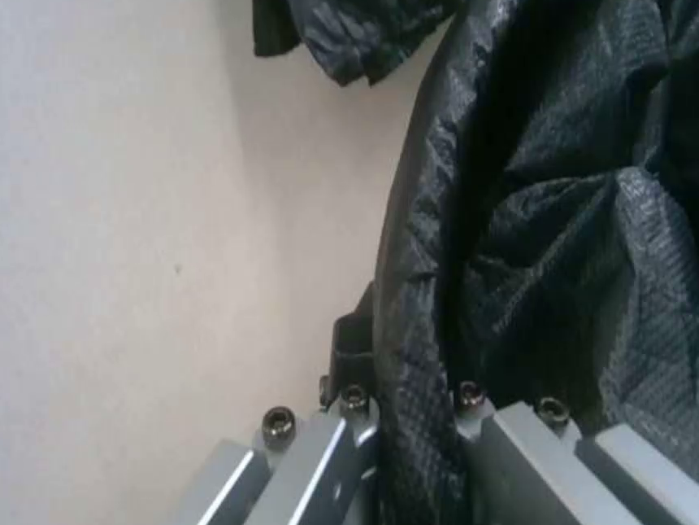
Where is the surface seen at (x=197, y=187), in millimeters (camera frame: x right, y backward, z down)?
(-121, -322, -45)

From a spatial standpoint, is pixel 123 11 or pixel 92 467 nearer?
pixel 123 11

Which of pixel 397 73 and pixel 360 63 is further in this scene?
pixel 397 73

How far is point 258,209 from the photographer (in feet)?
1.158

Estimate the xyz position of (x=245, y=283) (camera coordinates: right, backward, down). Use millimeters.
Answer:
(-95, -370, 15)

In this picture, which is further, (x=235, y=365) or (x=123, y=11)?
(x=235, y=365)

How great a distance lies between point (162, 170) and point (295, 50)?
127mm

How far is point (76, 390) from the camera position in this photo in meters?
0.322

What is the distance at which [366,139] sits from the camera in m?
0.385

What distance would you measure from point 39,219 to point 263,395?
22.9 cm

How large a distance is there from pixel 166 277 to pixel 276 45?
17.4 cm

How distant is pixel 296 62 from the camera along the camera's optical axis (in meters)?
0.330

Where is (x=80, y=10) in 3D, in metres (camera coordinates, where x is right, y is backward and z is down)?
(-0.169, -0.253, -0.118)

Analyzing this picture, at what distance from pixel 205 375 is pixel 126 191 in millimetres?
147

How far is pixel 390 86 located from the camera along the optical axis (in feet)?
1.244

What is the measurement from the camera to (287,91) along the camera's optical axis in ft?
1.095

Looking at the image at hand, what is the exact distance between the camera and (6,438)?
306 millimetres

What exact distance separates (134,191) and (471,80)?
10.66 inches

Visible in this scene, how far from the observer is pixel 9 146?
25.6 cm

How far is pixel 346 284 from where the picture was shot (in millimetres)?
428

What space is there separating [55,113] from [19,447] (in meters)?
0.201
